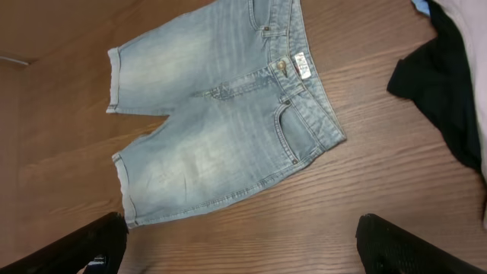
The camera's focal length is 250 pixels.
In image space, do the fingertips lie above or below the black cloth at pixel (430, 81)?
Below
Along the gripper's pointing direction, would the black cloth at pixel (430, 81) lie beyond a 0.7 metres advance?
No
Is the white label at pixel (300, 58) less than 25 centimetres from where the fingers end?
No
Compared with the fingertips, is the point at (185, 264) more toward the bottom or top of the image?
Bottom
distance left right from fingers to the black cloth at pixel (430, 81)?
0.27 metres right
